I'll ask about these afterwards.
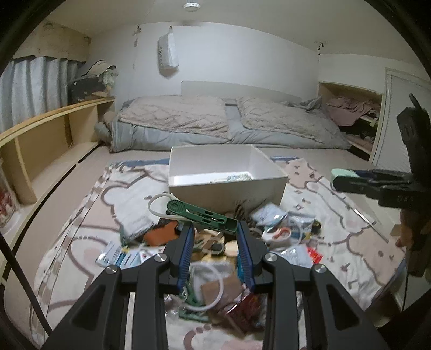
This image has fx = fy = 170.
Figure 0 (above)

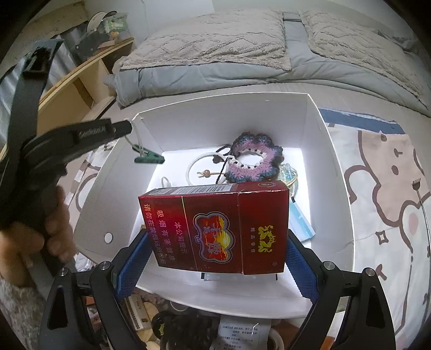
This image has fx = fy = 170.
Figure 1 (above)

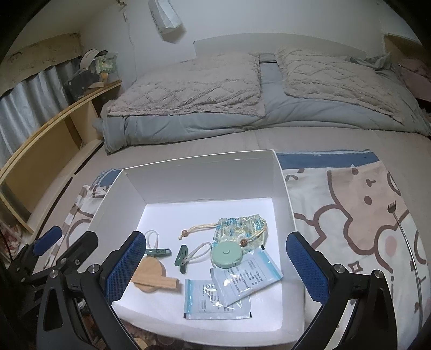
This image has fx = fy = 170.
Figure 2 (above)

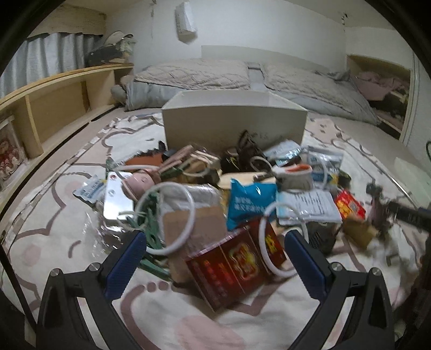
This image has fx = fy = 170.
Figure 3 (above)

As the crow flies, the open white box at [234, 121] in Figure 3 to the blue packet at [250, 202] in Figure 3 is 0.177 m.
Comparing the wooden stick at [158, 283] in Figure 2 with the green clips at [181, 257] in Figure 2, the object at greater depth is the green clips.
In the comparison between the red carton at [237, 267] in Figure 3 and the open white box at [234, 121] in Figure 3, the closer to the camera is the red carton.
